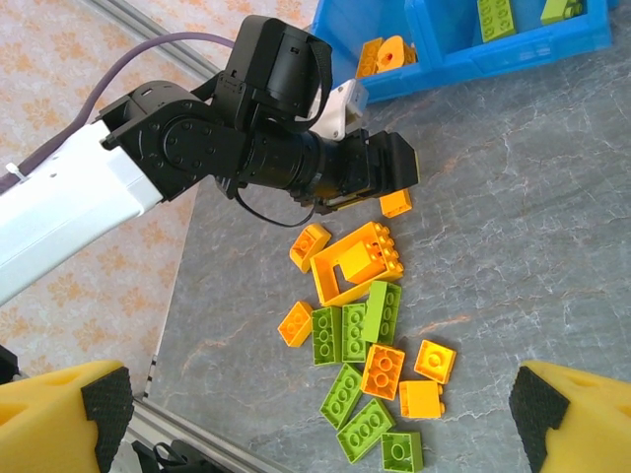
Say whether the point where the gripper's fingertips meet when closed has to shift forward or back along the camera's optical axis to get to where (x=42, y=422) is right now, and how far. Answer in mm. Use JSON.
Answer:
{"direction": "back", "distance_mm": 28}

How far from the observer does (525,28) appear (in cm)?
40.9

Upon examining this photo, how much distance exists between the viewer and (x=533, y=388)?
84 millimetres

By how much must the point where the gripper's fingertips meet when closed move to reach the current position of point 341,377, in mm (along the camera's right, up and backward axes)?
(24, -126, -334)

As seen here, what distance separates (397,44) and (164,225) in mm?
595

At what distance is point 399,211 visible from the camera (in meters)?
0.446

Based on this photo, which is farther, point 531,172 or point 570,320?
point 531,172

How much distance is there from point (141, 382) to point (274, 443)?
43.1 cm

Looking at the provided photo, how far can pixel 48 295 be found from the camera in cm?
66.7

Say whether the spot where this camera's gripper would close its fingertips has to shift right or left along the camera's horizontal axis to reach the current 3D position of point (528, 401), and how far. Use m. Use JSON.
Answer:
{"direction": "right", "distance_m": 0.047}

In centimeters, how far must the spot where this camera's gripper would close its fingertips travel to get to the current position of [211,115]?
22.2

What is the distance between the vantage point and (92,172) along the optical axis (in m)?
0.241

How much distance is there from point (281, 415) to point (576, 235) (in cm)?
38.4

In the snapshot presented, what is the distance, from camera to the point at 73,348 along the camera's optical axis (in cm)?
69.2

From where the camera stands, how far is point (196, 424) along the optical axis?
58.5cm

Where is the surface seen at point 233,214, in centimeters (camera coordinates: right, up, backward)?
(-15.3, 3.4, -68.5)

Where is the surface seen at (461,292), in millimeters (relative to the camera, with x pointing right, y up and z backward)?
(140, -58, -378)

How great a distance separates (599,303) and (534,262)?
58 mm

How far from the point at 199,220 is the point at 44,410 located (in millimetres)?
721

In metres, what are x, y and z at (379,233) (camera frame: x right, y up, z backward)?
(0.067, 0.000, -0.432)

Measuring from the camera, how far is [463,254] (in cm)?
38.9

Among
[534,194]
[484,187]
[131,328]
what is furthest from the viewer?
[131,328]

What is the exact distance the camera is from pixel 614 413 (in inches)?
2.61

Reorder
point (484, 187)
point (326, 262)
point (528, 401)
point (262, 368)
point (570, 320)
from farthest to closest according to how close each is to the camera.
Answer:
point (262, 368) > point (326, 262) > point (484, 187) > point (570, 320) > point (528, 401)

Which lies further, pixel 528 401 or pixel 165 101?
pixel 165 101

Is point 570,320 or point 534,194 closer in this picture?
point 570,320
